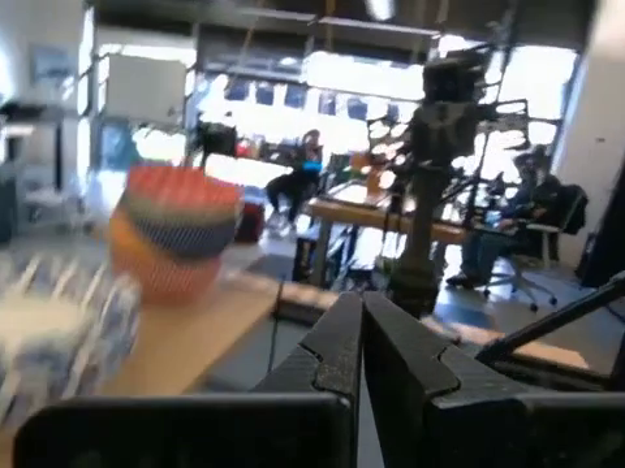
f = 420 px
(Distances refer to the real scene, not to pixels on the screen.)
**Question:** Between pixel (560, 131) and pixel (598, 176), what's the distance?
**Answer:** around 1.9 feet

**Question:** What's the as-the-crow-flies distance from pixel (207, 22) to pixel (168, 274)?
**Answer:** around 14.2 feet

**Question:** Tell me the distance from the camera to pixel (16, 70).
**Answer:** around 12.5 feet

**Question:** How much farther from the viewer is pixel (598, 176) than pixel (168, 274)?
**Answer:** around 12.0 feet

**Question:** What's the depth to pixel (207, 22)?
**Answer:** around 13.5 feet

